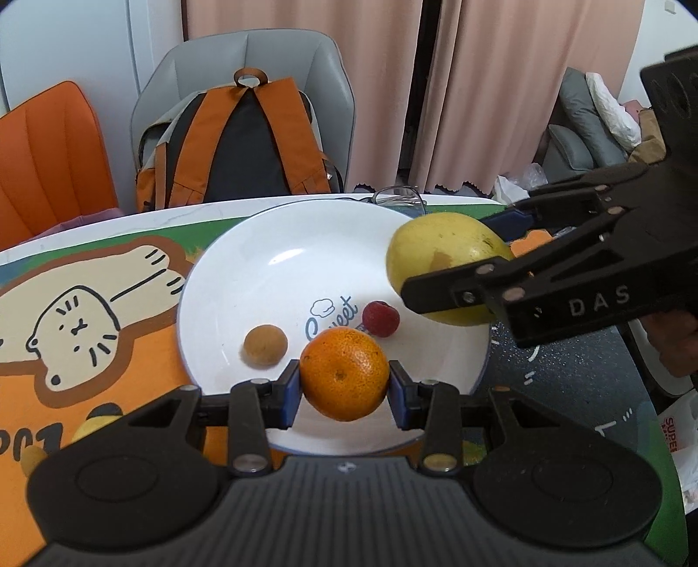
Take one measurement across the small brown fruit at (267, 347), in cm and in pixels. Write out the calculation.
Actual span ≈ 2.7 cm
Endpoints: (244, 339), (285, 354)
Span in the image = √((285 − 244)² + (354 − 339)²) = 44 px
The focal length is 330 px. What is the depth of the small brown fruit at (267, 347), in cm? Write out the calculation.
Depth = focal length × actual span / span in the image = 330 × 2.7 / 44 = 20.3 cm
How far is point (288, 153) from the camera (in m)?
0.500
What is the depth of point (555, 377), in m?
0.220
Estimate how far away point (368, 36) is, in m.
0.998
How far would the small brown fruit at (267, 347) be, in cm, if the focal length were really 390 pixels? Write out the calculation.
Depth = focal length × actual span / span in the image = 390 × 2.7 / 44 = 23.9 cm
